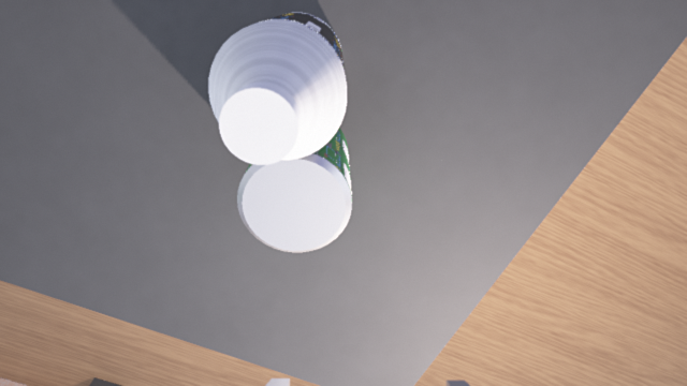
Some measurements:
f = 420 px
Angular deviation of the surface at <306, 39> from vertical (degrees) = 29
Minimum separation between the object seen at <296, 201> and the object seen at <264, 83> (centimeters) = 0.4
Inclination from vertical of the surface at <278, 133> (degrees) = 90
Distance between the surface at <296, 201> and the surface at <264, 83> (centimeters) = 11.3
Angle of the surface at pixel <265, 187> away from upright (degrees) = 90
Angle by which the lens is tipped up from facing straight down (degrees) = 25
